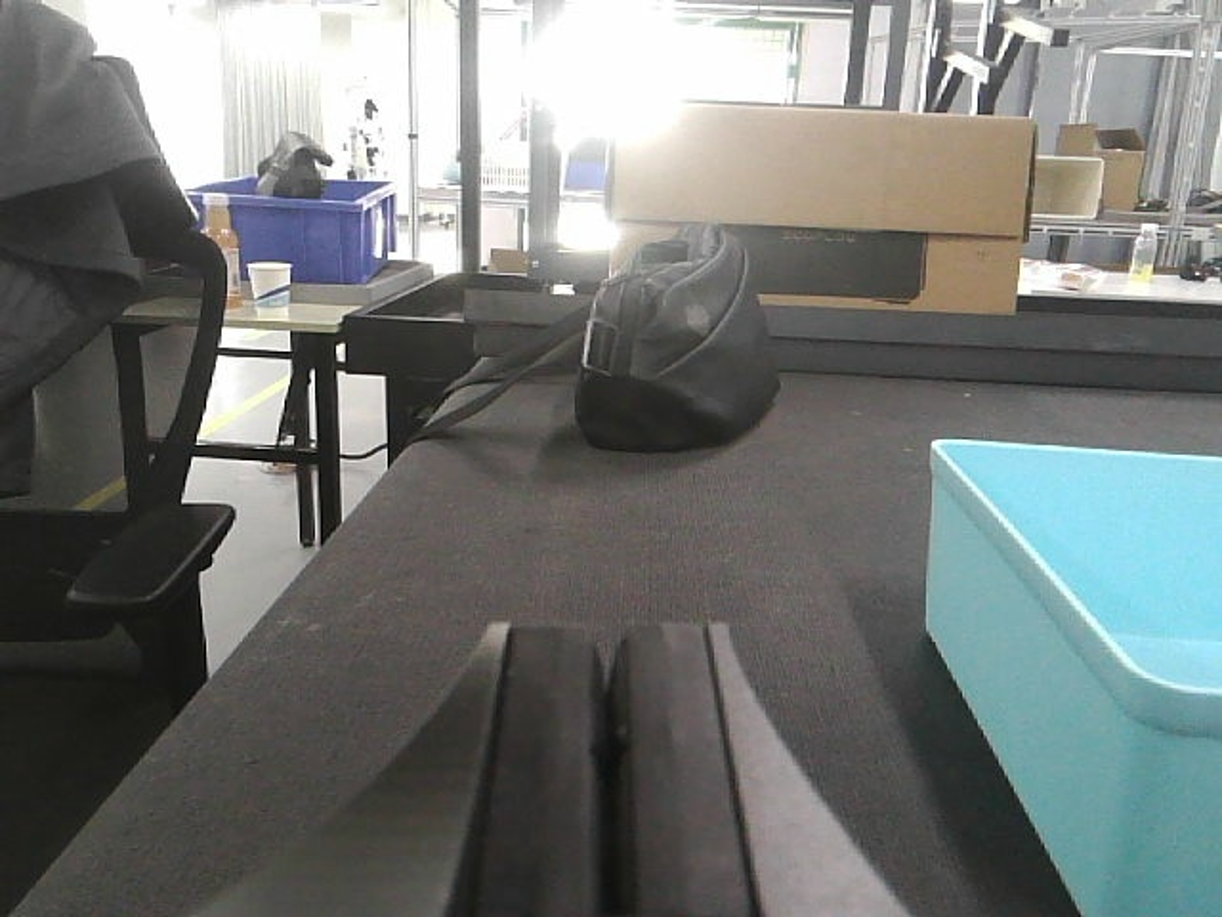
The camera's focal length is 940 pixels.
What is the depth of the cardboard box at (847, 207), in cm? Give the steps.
Real span ≈ 46.2 cm
Edges: (610, 194), (1025, 217)
Span in pixels = √((1025 - 610)² + (217 - 194)²) = 416 px
Distance = focal length × real span / span in pixels = 940 × 46.2 / 416 = 104.4 cm
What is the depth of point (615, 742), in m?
0.09
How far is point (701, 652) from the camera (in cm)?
10.2
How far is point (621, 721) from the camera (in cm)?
9.1
